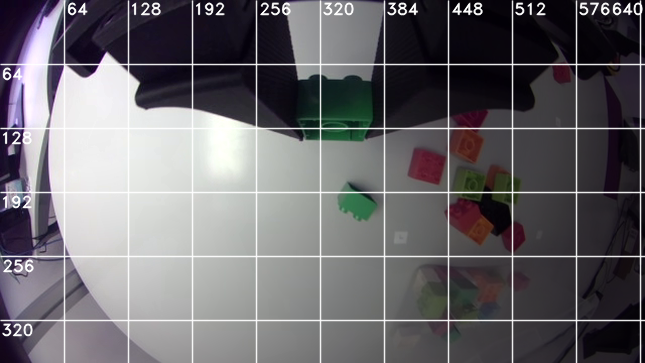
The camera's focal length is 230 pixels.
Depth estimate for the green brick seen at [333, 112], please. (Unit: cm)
roughly 8.8 centimeters
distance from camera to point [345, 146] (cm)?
roughly 22.8 centimeters
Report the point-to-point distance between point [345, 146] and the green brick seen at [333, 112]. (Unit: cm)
roughly 14.2 centimeters
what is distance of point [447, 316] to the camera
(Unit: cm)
roughly 17.5 centimeters
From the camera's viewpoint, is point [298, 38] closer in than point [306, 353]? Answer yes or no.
yes
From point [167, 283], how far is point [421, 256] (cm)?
roughly 36.4 centimeters
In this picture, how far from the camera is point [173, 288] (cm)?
roughly 26.3 centimeters
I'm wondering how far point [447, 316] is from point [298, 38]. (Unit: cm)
roughly 31.5 centimeters
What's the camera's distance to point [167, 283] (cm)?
roughly 26.1 centimeters
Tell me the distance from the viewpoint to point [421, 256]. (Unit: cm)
roughly 26.2 centimeters
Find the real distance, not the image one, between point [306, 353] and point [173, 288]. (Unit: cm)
roughly 23.0 centimeters
